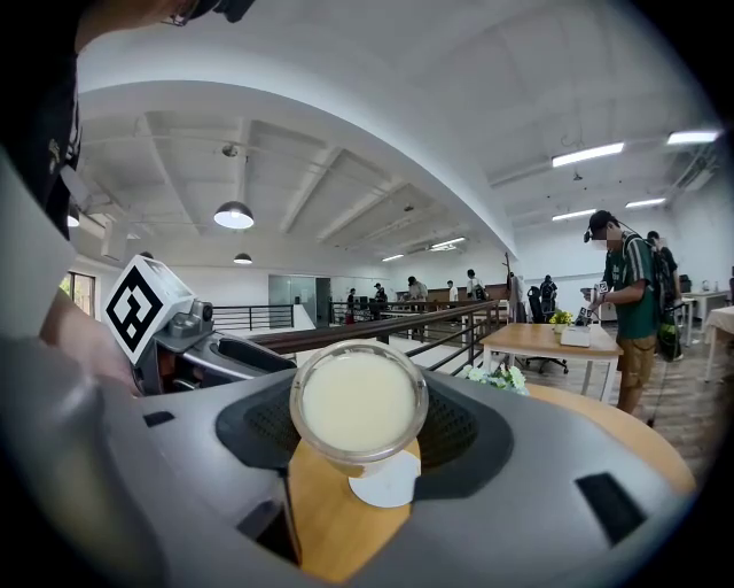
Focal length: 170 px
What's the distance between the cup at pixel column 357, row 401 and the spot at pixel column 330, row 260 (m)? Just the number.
7.04

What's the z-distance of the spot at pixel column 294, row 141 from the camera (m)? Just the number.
2.26

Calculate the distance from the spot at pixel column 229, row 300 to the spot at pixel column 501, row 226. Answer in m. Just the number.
7.89

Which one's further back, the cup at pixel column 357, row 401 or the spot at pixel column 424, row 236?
spot at pixel column 424, row 236

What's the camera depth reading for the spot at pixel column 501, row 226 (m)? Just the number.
3.09

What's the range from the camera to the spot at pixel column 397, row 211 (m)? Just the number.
4.45

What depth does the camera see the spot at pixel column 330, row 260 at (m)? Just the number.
6.88

